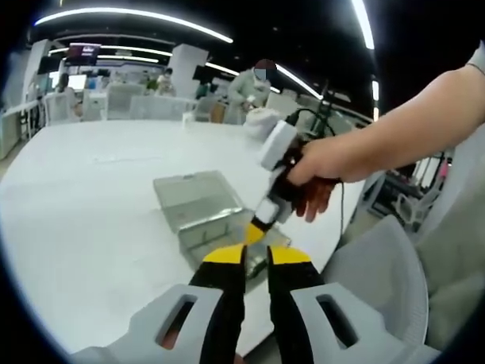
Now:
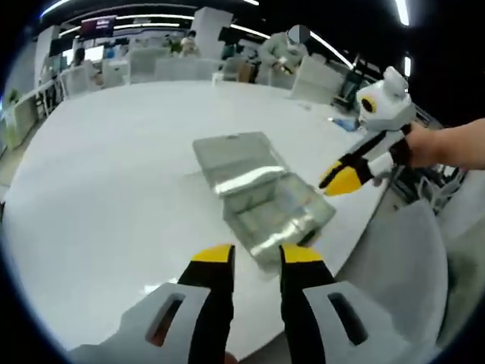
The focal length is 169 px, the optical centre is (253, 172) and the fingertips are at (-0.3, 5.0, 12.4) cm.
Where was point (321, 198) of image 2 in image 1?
[277, 230]
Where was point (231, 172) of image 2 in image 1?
[187, 208]
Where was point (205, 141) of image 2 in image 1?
[164, 180]
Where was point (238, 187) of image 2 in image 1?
[194, 223]
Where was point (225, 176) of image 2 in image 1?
[182, 213]
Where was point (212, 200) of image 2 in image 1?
[169, 235]
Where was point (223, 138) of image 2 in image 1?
[181, 177]
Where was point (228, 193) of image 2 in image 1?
[182, 228]
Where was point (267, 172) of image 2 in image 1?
[223, 209]
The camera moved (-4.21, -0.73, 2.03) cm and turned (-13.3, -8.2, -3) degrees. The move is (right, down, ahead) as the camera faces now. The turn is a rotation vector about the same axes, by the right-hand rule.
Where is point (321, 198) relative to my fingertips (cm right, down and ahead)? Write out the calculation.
Match in image 1: (277, 230)
Lens distortion: too large to triangulate
Depth by eye: about 28.9 cm
Right of the camera: about 12.5 cm
Down from the camera: about 4.7 cm
Offset = (right, down, depth) - fingertips = (12.5, 4.7, 28.9) - (-0.3, 5.0, 12.4) = (12.8, -0.3, 16.5) cm
Between the fingers? no
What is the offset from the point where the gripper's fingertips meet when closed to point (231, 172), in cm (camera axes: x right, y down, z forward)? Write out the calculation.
Match in image 1: (187, 208)
Lens distortion: too large to triangulate
Depth by eye: about 28.6 cm
Right of the camera = (x - centre x) * depth / focal length = (231 - 253) * 28.6 / 169 = -3.7 cm
Down from the camera = (y - centre y) * depth / focal length = (172 - 172) * 28.6 / 169 = 0.0 cm
Offset = (right, down, depth) - fingertips = (-3.7, 0.0, 28.6) - (-0.3, 5.0, 12.4) = (-3.4, -5.0, 16.2) cm
Between the fingers? no
